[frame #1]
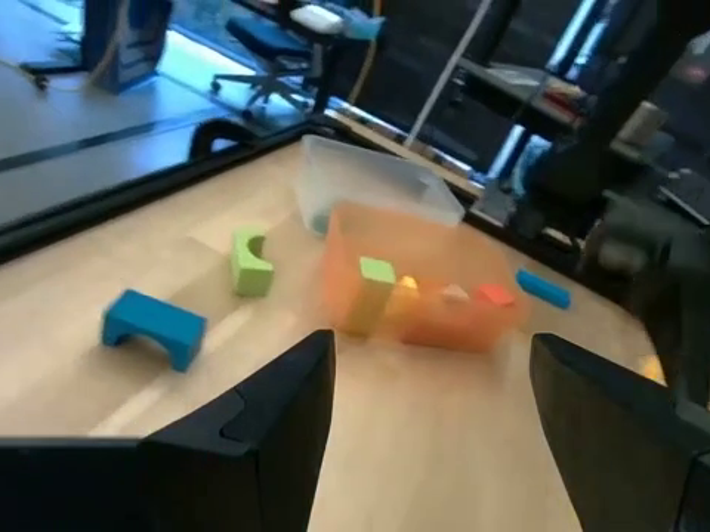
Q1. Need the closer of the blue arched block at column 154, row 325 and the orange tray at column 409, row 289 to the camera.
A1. The blue arched block

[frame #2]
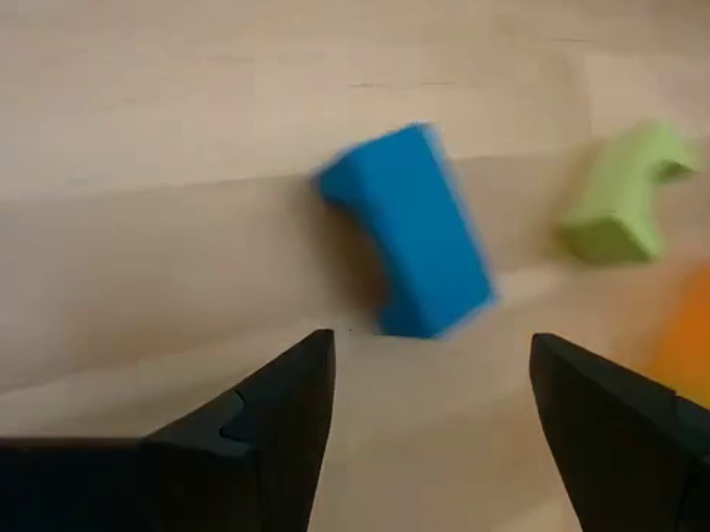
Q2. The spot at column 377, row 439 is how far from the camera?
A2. Around 161 mm

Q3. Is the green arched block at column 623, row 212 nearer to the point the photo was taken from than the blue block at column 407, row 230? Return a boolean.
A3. False

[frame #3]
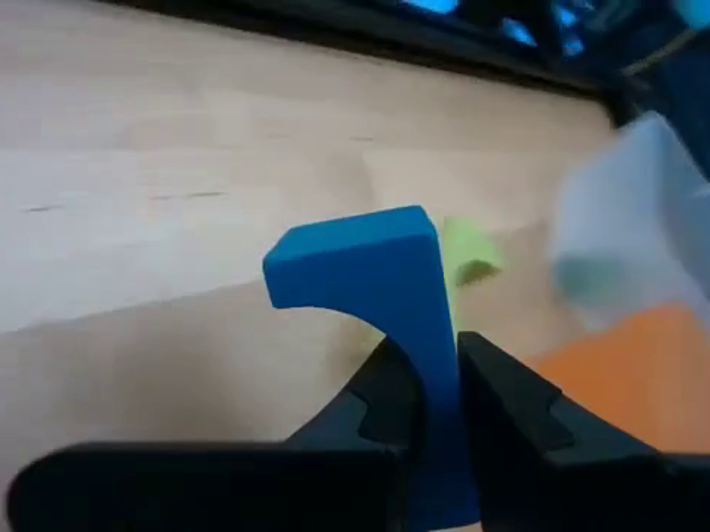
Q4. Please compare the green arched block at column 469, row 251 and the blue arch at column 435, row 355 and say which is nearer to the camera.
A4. The blue arch

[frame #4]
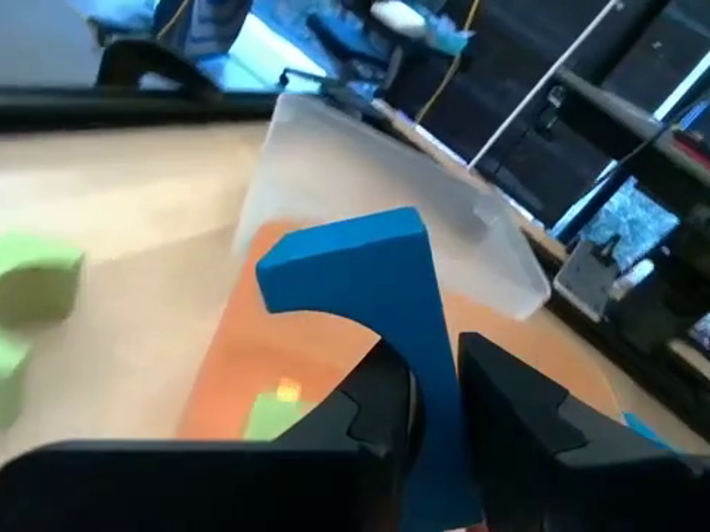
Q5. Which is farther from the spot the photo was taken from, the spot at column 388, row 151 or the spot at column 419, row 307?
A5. The spot at column 388, row 151

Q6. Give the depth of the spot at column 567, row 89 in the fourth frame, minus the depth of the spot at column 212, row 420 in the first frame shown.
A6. 721 mm

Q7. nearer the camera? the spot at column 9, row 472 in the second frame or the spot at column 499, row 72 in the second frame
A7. The spot at column 9, row 472 in the second frame

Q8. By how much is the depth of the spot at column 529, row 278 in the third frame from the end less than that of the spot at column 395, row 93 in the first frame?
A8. 3071 mm

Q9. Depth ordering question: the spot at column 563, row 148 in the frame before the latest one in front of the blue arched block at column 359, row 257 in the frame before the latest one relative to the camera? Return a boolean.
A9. False

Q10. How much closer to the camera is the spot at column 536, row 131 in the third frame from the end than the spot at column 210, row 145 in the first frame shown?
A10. 396 mm

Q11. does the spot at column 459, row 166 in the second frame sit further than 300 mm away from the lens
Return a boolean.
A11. False

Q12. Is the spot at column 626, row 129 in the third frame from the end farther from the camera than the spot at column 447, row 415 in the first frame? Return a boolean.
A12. False

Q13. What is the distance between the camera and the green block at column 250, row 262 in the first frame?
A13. Around 415 mm

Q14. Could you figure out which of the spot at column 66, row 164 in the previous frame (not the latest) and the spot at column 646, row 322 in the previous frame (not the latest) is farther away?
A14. The spot at column 646, row 322 in the previous frame (not the latest)

